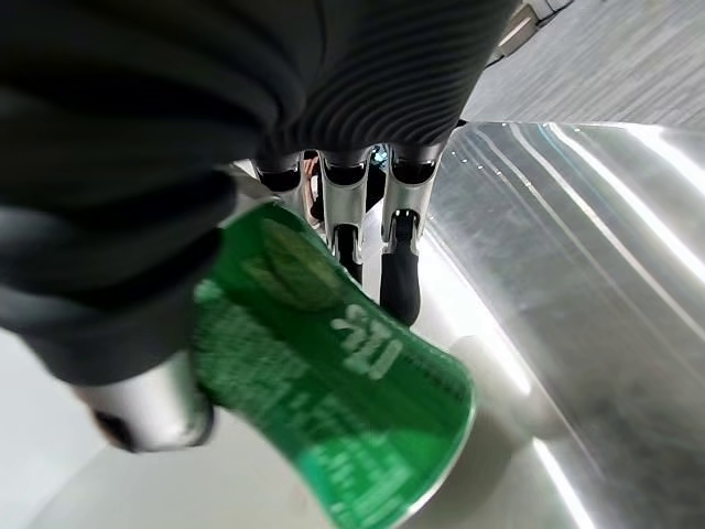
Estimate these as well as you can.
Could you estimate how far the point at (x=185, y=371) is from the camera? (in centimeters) It's roughly 6.6 cm from the lens.
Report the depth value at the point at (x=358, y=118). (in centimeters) Maybe 8.3 cm.
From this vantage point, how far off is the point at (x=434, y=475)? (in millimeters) Maybe 76 mm.
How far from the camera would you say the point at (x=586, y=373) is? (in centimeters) Maybe 14.6 cm.
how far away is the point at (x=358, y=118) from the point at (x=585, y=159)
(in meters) Straight line: 0.203 m.
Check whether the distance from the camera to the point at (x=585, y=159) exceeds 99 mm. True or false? True.
